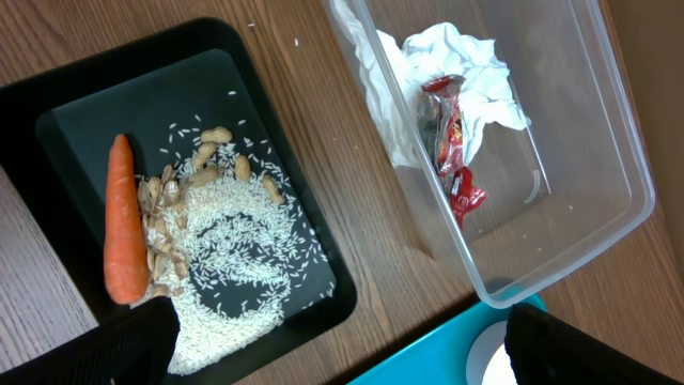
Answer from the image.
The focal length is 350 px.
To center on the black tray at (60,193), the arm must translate left.
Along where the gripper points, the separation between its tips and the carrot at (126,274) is 0.14 m.
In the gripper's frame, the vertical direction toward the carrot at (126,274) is down.
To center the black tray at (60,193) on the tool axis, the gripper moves 0.23 m to the left and 0.05 m down.
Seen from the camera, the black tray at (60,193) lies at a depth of 0.28 m.
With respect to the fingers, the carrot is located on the left.
